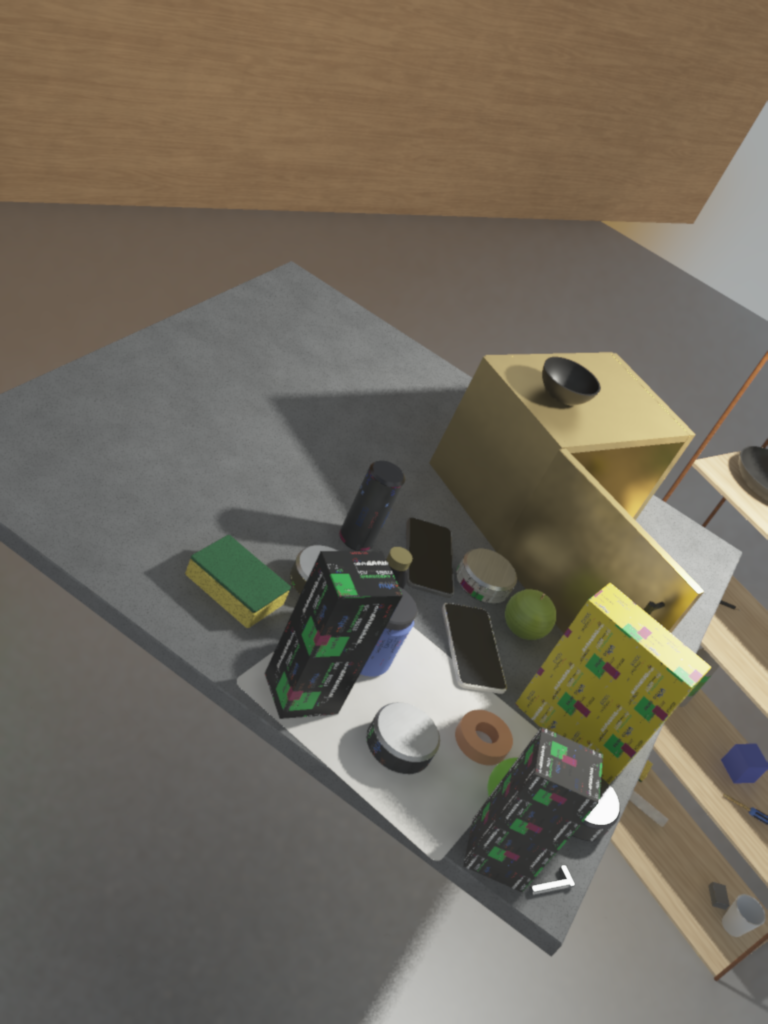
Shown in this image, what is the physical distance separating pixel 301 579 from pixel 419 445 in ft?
1.505

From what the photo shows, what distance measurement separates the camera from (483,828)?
1.189 metres

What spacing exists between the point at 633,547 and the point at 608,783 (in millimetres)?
311

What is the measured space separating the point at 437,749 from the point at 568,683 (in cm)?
19.9

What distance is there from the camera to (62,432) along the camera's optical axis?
4.889ft

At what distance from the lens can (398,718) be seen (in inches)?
50.41

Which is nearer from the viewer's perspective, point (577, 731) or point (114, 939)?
point (577, 731)

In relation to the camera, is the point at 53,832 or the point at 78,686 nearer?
the point at 53,832

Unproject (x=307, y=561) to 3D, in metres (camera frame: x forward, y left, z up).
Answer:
(1.425, 0.102, -0.066)

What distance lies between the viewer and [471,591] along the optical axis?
154.0cm

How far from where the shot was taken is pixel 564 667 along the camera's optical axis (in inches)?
53.12

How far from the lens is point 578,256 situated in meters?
5.100

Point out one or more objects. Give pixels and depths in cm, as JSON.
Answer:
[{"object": "phone", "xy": [473, 648], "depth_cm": 145.8}, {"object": "bowl", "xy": [569, 381], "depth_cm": 164.3}]

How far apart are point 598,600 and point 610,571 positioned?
0.183m

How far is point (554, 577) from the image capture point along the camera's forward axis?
1.555m

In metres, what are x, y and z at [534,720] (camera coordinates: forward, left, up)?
(1.408, -0.198, -0.274)

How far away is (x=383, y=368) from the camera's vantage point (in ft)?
6.310

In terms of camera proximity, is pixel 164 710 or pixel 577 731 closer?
pixel 577 731
